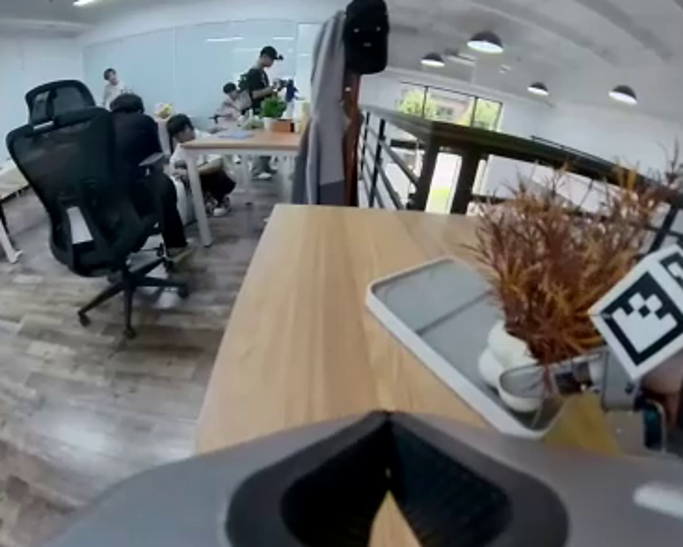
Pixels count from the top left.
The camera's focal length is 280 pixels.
- Quick one: how much further out is the coat stand seen at x=350, y=138 than the pot seen at x=522, y=360 in centimetres?
= 77
- Which is nearer to us in this shot, point x=475, y=75 or point x=386, y=531?
= point x=386, y=531
- What's the camera's distance to point x=447, y=304 in centimetres?
= 42
- How far into the scene is point x=246, y=380, counting from the camera in centimetres?
= 32
- Let me know the depth of point x=488, y=90. In centimetres, please.
= 490
- What's the 3D distance point x=488, y=90 to the coat stand seen at x=350, y=138 in centimetres?
= 601
- Compute the depth of point x=373, y=287 in camera coordinates. In centimetres, please.
= 44
- From the camera, how far is point x=354, y=183 in centimetres?
= 113
